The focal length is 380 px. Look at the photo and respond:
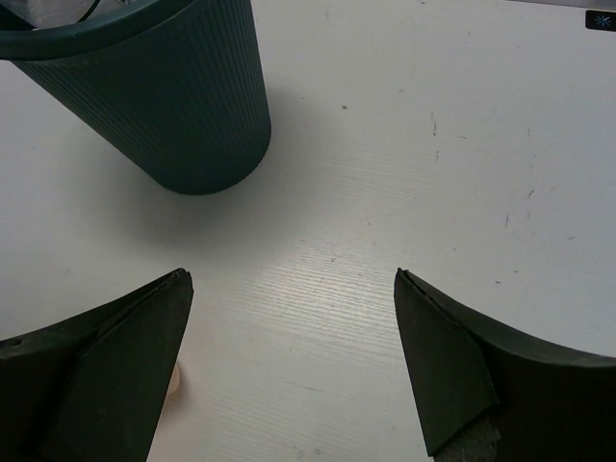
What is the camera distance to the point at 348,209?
0.415m

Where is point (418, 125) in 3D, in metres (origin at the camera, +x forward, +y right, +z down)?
(0.446, 0.130, -0.132)

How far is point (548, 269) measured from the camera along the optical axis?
0.371 meters

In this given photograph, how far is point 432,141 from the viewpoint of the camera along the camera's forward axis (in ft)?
1.432

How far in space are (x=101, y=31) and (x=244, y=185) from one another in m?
0.242

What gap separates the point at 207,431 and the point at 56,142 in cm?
40.8

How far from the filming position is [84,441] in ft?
0.260

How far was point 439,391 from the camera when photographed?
0.327 ft

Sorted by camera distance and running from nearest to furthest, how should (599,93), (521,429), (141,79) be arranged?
(521,429) < (141,79) < (599,93)

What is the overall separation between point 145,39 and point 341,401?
32.1cm

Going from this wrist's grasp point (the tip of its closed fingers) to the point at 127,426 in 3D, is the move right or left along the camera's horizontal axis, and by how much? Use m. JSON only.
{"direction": "left", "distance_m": 0.041}

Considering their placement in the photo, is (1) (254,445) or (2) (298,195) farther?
(2) (298,195)

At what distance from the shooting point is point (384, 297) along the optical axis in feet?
1.235

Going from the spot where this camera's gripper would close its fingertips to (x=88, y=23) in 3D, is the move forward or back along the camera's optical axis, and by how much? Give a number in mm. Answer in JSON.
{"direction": "forward", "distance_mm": 54}

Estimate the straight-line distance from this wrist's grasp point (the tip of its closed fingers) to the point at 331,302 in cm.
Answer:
23.7

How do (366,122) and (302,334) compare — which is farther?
(366,122)

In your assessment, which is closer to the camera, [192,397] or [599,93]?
[192,397]

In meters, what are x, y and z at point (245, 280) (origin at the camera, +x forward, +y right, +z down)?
(0.396, -0.065, 0.046)

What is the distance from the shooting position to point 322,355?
36.2 centimetres

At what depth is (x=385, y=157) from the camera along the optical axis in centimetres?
43.4

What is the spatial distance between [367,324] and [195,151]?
0.232m

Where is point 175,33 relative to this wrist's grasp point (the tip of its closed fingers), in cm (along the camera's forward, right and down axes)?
(7.7, -7.4, -14.0)

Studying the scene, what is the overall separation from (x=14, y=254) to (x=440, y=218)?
1.585ft

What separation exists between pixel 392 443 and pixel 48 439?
320 mm

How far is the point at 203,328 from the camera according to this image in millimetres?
381

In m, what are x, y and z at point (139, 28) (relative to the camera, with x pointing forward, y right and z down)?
(0.209, -0.095, -0.117)

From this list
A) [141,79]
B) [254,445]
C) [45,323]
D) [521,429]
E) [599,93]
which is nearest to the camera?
[521,429]
